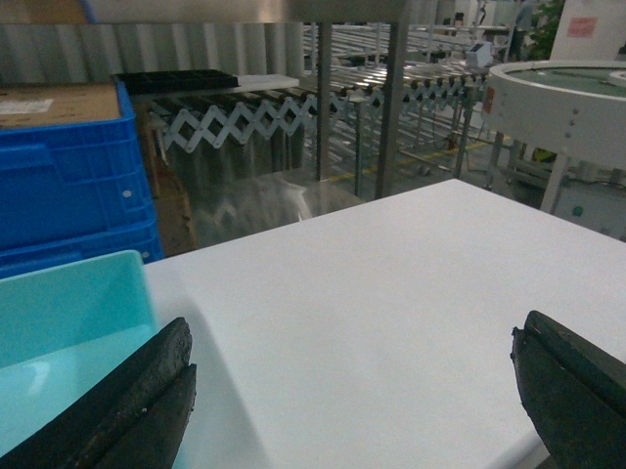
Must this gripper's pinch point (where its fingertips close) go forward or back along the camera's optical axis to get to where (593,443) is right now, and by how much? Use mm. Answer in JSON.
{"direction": "back", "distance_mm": 26}

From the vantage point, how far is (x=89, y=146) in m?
0.536

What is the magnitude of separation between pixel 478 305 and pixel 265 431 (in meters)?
0.323

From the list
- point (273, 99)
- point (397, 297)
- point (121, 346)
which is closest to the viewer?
point (121, 346)

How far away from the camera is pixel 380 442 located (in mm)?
363

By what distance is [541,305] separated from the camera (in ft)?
1.735

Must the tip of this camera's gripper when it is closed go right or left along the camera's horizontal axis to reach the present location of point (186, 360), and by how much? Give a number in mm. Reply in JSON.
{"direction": "left", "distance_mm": 42}

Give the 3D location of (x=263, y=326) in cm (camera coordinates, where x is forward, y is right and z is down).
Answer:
(49.5, -7.2, 10.5)

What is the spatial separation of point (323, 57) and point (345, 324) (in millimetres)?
1115

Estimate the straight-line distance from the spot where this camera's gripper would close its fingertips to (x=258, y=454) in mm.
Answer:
308

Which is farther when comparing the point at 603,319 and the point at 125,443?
the point at 603,319

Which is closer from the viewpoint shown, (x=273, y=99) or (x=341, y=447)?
(x=341, y=447)

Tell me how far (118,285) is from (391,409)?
0.328 metres

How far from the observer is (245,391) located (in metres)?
0.408

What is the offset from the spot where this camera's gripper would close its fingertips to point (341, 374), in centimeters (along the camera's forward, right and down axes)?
(32.9, 1.4, 12.1)

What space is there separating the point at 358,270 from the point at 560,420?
524 mm

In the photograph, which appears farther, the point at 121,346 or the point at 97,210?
the point at 97,210

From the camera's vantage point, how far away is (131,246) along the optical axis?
617mm

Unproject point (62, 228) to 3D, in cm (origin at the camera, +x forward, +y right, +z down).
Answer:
(57.1, -37.5, -2.1)

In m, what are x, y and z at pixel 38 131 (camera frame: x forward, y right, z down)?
(0.500, -0.358, -0.142)

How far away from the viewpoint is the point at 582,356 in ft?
0.267

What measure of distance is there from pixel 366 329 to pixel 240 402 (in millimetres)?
175

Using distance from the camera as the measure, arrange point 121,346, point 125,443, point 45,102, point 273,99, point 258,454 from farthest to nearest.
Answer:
point 273,99, point 45,102, point 121,346, point 258,454, point 125,443

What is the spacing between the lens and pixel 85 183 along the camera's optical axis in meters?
0.555

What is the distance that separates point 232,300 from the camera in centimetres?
53.9

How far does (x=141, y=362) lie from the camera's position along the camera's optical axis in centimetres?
8.2

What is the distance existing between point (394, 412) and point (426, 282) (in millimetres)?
234
